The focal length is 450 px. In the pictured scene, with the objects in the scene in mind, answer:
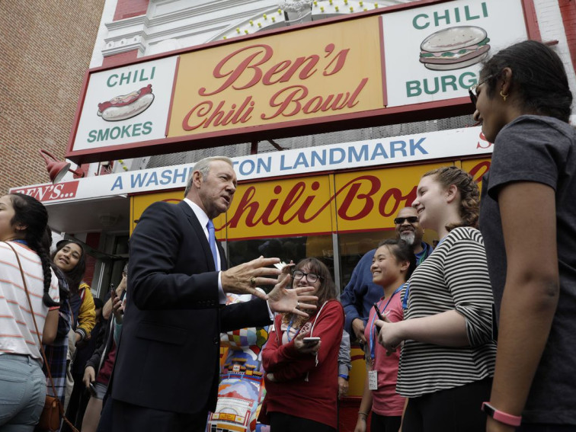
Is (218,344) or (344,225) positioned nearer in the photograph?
(218,344)

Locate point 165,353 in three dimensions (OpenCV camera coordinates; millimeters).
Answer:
(-525, 589, 1909)

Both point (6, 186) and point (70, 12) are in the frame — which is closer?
point (6, 186)

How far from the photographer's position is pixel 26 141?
46.8ft

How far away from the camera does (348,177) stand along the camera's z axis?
5.68 meters

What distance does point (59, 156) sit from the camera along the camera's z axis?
15.4 metres

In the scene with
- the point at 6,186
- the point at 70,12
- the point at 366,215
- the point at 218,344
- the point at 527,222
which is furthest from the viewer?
the point at 70,12

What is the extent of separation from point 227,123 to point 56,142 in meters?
11.0

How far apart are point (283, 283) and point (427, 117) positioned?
16.1ft

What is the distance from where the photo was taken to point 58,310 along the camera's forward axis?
8.84ft

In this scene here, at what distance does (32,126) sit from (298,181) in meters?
12.4

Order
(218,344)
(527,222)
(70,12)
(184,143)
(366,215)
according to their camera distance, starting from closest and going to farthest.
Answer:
(527,222), (218,344), (366,215), (184,143), (70,12)

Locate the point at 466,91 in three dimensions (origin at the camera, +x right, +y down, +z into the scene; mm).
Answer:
(2373, -1651, 5992)

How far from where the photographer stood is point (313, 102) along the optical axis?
21.8 ft

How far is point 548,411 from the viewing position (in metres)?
1.05

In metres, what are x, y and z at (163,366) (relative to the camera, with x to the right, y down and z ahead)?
(-0.53, 0.64, 1.88)

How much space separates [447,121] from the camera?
25.2 feet

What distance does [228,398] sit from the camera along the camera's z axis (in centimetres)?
335

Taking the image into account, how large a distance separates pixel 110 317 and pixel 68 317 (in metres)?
2.18

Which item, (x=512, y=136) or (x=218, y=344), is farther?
(x=218, y=344)

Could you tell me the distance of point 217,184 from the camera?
2477 millimetres

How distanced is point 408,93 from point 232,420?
4.83m

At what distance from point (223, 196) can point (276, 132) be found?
443 cm
